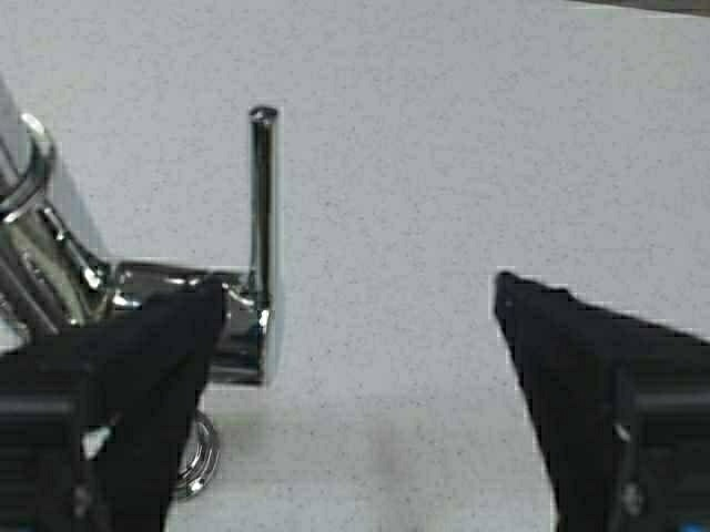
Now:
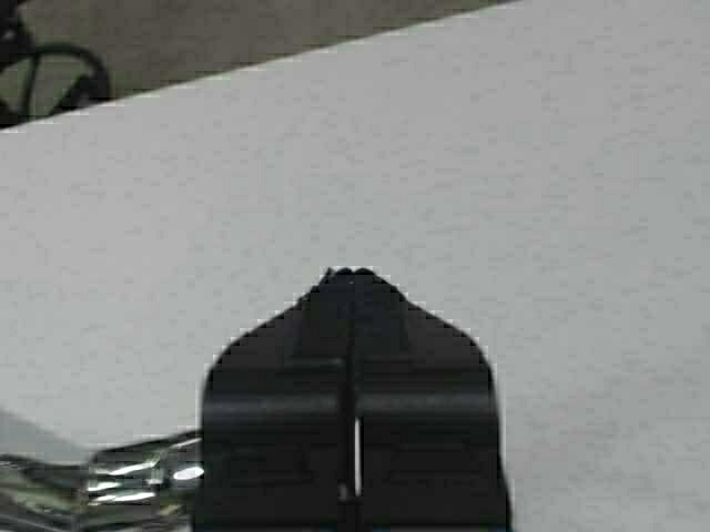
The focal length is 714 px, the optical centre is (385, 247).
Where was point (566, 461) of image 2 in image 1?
[502, 441]
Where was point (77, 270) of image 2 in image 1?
[40, 104]
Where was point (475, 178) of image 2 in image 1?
[482, 151]
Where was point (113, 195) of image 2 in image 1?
[102, 44]
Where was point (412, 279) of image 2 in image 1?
[395, 225]
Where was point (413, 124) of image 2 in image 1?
[434, 81]
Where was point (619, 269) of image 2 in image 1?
[598, 279]
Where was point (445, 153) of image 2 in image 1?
[459, 118]
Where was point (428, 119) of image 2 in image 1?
[451, 81]
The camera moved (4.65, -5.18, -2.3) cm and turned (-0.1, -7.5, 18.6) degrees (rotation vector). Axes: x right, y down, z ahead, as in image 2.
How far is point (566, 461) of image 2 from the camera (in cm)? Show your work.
Same point in image 1: (502, 441)
Lens distortion: small
Without the rotation = (502, 441) rotated by (0.1, 7.5, -18.6) degrees = (657, 382)
Parallax in x = 657 − 566 = 91 px
Pixels from centre = 657 − 385 = 272 px
Depth = (focal length × move right − pixels from centre × move ahead) ÷ parallax = (714 × 4.65 − 272 × (-2.3)) ÷ 91 = (3320.1 − (-625.6)) ÷ 91 = 3945.7 ÷ 91 = 43.4 cm
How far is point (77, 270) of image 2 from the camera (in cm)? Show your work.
Same point in image 1: (40, 104)
Lens distortion: small
Without the rotation = (40, 104) rotated by (0.1, 7.5, -18.6) degrees = (122, 207)
Parallax in y = 207 − 270 = -63 px
Pixels from centre = 207 − 247 = -40 px
Depth = (focal length × move down − pixels from centre × move ahead) ÷ parallax = (714 × (-5.18) − (-40) × (-2.3)) ÷ (-63) = (-3698.52 − 92) ÷ (-63) = -3790.52 ÷ (-63) = 60.2 cm
